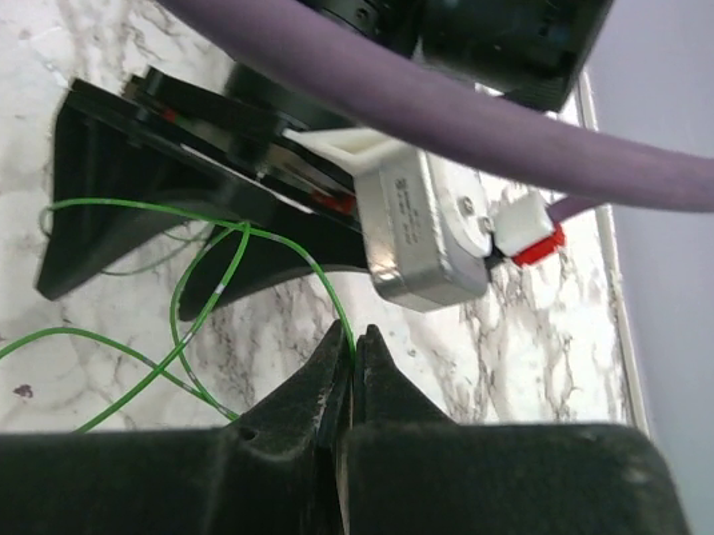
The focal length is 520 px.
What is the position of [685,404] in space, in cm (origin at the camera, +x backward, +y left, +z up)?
(-55.7, -36.3, -15.2)

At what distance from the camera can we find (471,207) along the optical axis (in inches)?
5.99

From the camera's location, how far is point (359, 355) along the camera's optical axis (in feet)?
0.382

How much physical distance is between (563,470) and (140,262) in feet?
1.195

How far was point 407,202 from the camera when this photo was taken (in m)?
0.147

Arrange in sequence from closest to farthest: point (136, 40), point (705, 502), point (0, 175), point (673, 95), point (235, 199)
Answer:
point (235, 199) → point (0, 175) → point (136, 40) → point (705, 502) → point (673, 95)

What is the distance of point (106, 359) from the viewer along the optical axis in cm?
33.7

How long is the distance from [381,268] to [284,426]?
74 mm

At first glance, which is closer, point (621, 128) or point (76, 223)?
point (76, 223)

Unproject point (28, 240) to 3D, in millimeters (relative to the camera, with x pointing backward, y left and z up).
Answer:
(-330, 203, 17)

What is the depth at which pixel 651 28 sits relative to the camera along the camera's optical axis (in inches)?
23.50

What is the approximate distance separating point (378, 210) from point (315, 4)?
0.291 ft

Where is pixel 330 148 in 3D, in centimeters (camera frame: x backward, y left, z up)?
(-16.3, 0.8, 3.7)

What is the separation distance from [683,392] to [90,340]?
0.583 metres

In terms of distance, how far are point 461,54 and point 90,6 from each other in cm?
31.4

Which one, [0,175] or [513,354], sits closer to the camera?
[0,175]

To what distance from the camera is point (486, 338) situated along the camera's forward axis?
492 mm

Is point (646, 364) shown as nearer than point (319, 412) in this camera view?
No

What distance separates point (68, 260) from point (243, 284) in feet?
0.255

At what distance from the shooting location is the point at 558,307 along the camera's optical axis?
54.9 centimetres

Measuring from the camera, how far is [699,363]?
0.543 metres

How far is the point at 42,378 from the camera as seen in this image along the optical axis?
1.045 ft

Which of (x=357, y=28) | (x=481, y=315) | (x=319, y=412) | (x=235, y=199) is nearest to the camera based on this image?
(x=319, y=412)
